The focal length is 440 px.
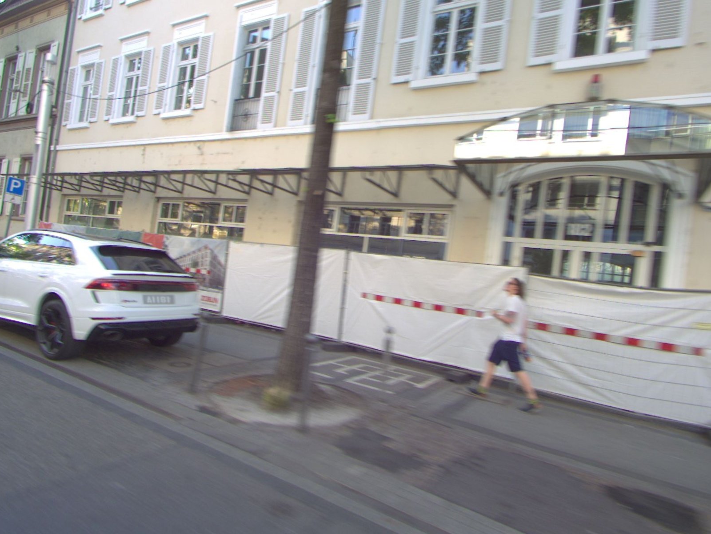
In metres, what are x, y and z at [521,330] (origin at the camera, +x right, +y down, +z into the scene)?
(2.37, 0.88, 6.30)

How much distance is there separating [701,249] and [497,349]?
350cm

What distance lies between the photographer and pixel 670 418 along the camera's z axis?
242 inches

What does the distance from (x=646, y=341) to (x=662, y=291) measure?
1329 millimetres

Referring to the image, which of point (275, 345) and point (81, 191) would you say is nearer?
point (275, 345)

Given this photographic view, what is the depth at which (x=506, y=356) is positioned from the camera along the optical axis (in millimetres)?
6501

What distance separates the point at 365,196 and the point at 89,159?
11.6 m

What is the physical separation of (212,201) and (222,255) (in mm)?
2371

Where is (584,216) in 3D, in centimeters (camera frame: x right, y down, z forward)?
(671, -144, 1306)

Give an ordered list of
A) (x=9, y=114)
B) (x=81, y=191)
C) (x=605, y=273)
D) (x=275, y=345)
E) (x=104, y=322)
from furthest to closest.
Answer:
1. (x=9, y=114)
2. (x=81, y=191)
3. (x=275, y=345)
4. (x=605, y=273)
5. (x=104, y=322)

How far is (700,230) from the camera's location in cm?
688

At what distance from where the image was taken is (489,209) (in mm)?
8468

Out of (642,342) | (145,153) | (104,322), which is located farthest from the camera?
(145,153)

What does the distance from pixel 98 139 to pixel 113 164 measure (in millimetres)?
1440

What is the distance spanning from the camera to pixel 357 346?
8.72 metres

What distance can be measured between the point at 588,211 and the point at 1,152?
23.6m

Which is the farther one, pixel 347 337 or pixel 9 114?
pixel 9 114

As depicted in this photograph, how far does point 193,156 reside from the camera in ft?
42.2

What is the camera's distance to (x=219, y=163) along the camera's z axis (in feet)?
40.3

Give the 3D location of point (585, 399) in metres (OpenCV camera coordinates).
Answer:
(3.50, 1.94, 6.69)

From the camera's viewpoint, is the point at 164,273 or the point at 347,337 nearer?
the point at 164,273

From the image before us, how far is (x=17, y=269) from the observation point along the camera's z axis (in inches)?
249

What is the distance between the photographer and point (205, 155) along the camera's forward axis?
12626 mm
